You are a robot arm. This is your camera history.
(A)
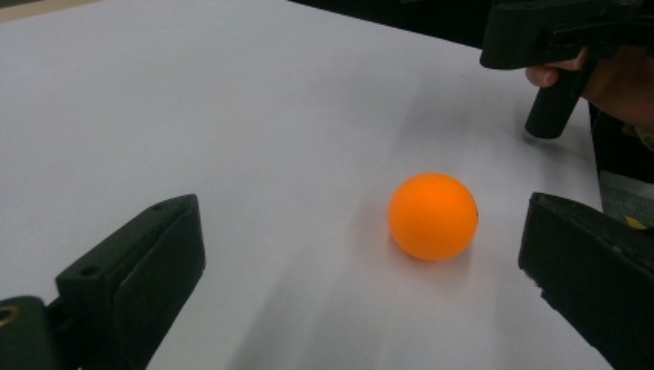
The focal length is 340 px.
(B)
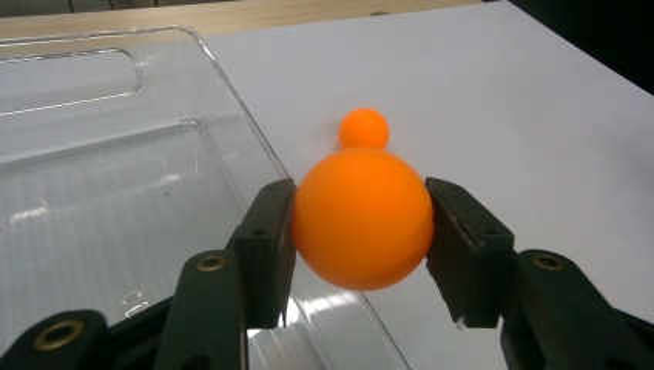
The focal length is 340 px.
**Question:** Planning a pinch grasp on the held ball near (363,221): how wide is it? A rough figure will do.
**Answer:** 0.03 meters wide.

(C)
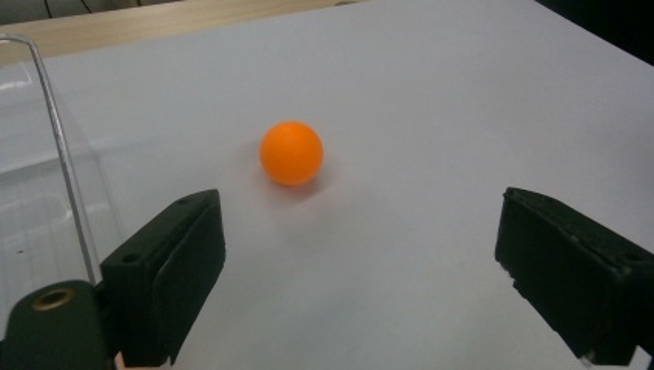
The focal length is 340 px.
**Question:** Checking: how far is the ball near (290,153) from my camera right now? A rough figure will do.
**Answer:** Depth: 0.20 meters.

